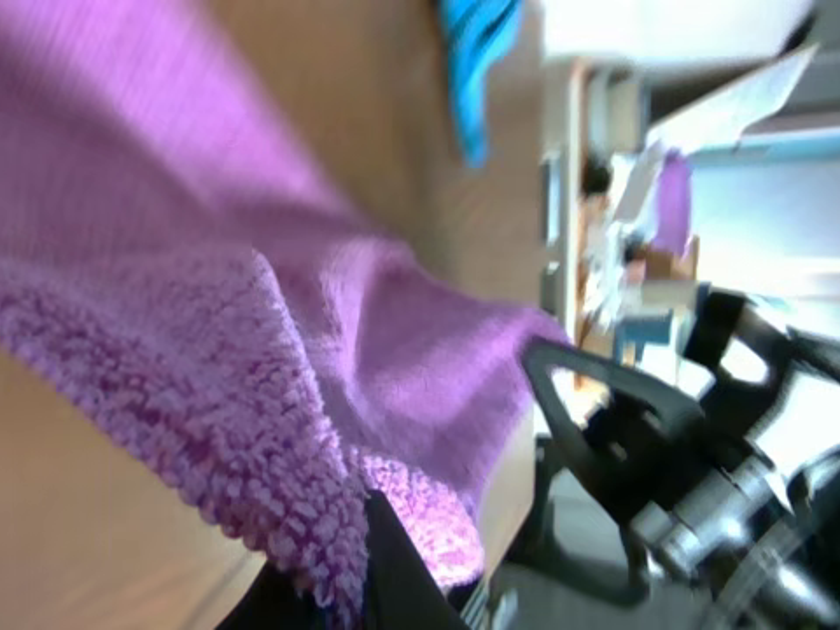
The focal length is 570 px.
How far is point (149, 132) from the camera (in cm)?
22.7
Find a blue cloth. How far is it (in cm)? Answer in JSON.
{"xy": [489, 41], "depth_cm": 50.0}
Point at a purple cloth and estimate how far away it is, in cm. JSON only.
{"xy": [672, 198], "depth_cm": 159.5}
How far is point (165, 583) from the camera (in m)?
0.253
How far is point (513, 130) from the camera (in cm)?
73.7
